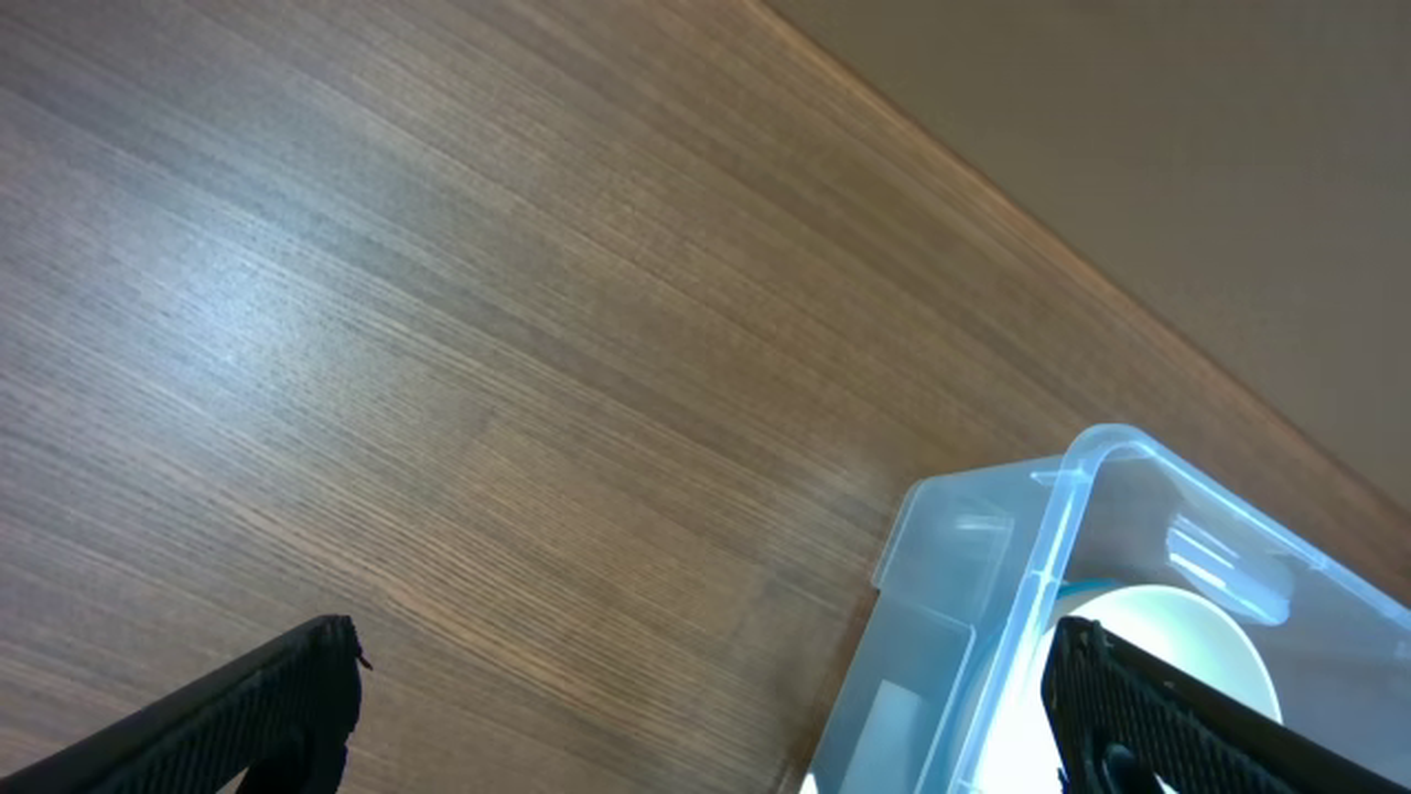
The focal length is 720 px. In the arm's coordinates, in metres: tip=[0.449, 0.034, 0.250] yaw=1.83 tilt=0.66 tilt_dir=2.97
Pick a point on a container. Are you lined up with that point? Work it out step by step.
Container: at (1110, 514)
Where the gripper would land, going straight down: (536, 540)
Offset right in the image ≈ 0.257 m
Offset up in the image ≈ 0.015 m
Image right, in the arm's axes = (cos(yaw), sin(yaw)) = (cos(1.83), sin(1.83)) = (-0.256, 0.967)
Image up, in the arm's axes = (-sin(yaw), cos(yaw)) = (-0.967, -0.256)
Move = offset right × image right + offset up × image up = 0.257 × (-0.256, 0.967) + 0.015 × (-0.967, -0.256) = (-0.080, 0.245) m
Goal = tip + move = (0.449, 0.034) + (-0.080, 0.245) = (0.369, 0.279) m
Distance to move = √((-0.080)² + 0.245²) = 0.258 m
Lined up (within 0.02 m)? 0.258 ≥ 0.02, so no
